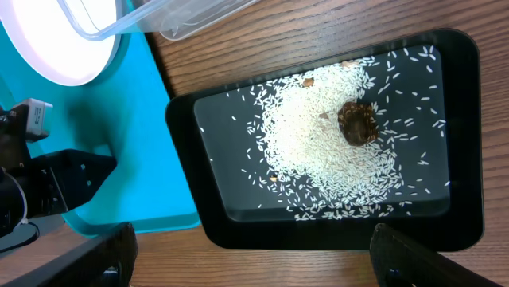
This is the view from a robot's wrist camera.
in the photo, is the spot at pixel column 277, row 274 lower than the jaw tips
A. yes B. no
A
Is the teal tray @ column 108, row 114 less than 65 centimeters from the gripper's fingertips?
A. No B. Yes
B
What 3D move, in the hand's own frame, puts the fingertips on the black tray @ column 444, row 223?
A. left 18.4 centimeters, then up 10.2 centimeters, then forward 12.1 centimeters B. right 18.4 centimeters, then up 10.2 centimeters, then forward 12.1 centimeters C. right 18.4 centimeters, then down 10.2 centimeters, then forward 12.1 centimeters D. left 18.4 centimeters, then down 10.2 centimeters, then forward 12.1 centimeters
C
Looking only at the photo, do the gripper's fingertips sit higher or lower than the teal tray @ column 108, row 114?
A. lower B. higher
A
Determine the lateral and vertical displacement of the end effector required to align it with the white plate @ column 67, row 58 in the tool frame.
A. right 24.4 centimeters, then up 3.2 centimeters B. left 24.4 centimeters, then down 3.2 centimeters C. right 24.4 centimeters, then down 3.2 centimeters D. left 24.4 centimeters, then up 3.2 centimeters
D
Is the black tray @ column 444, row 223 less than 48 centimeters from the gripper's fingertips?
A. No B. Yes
B
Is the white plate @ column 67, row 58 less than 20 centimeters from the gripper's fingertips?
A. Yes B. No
B
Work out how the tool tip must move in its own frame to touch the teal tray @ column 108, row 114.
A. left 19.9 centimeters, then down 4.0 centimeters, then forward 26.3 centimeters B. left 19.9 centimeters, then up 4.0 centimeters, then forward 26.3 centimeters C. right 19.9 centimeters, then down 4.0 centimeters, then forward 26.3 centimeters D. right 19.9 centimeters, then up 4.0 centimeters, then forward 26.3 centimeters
A
